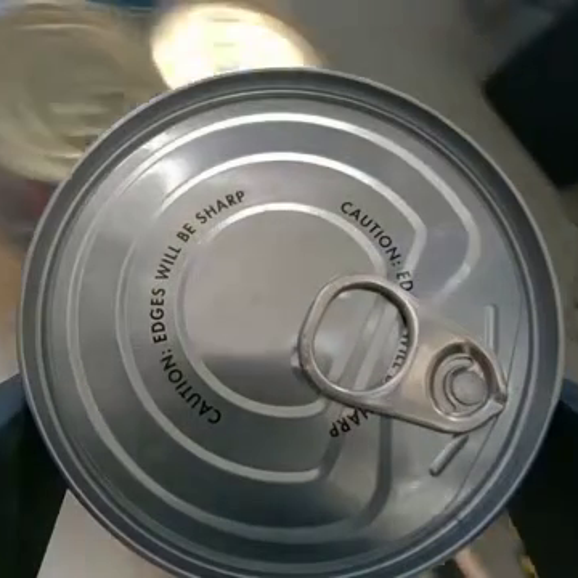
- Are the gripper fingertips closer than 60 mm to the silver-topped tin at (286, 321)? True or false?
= true
